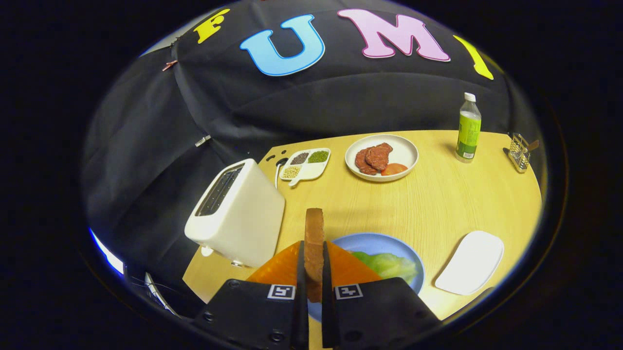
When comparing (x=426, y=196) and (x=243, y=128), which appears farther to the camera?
(x=243, y=128)

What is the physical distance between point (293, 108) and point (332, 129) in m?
0.191

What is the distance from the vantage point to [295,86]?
0.513 metres

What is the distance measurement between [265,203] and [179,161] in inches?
27.54

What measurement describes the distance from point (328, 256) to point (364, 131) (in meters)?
0.594

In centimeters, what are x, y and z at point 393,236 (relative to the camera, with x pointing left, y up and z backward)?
(-13.6, -11.1, -24.1)

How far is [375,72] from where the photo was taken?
1.284 feet

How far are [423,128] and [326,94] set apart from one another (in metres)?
0.405

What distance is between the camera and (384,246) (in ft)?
0.734

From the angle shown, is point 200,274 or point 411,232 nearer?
point 411,232

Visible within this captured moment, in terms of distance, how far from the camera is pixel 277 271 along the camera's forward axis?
3.50 inches

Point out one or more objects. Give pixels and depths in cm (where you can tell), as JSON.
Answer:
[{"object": "green-labelled plastic bottle", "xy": [468, 127]}, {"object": "tomato slice", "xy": [394, 170], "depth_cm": 35.3}, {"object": "round light-blue plate", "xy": [389, 242], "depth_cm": 22.2}, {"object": "pale wooden tabletop", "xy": [438, 194], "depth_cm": 26.3}]

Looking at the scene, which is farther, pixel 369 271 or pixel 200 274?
pixel 200 274

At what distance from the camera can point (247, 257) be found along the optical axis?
0.225 m

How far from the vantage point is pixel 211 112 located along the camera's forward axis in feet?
2.239

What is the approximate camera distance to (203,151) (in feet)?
2.426

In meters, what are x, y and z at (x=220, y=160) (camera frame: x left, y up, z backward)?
(0.588, 0.148, -0.854)

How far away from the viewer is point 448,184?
26.9 centimetres
